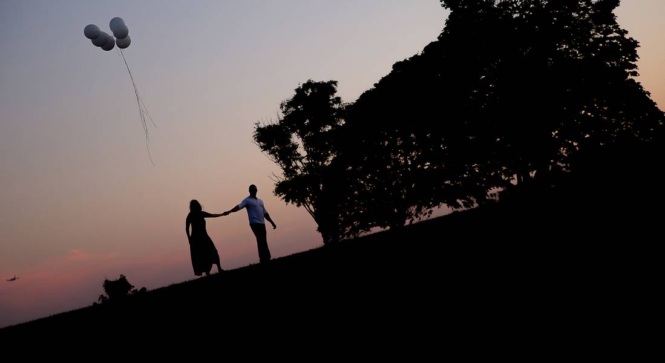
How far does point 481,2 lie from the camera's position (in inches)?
965

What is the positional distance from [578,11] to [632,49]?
3253mm

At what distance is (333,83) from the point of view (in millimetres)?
35344

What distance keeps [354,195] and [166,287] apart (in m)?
21.5

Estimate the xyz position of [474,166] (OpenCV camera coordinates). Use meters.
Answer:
(8.91, -0.93, 27.50)

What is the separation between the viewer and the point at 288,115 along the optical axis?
118ft

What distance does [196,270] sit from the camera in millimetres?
13570

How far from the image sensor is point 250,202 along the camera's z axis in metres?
13.9

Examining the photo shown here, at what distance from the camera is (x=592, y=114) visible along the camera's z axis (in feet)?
72.9

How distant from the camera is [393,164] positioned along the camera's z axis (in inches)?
1254

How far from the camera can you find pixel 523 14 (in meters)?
23.7

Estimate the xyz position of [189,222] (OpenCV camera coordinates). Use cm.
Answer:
(-440, 126, 1348)

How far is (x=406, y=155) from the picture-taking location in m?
30.6

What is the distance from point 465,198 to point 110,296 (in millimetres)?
44361

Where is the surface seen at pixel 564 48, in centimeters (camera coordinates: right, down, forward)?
(1213, -698, 2286)

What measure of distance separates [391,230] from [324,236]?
2155 cm

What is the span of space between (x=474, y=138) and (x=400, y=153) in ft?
20.4
